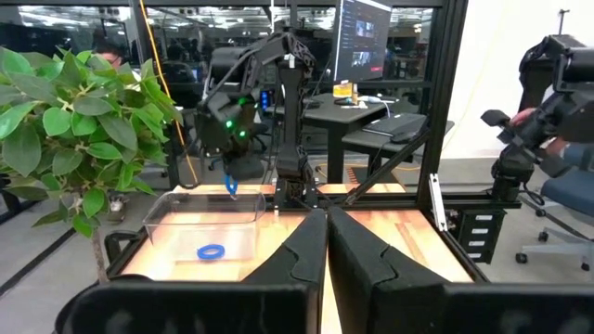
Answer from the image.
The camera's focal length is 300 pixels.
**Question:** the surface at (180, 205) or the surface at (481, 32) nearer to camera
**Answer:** surface at (180, 205)

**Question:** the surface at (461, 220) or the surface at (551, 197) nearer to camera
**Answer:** surface at (461, 220)

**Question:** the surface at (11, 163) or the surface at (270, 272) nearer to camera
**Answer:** surface at (270, 272)

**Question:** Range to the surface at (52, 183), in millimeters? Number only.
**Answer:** 281

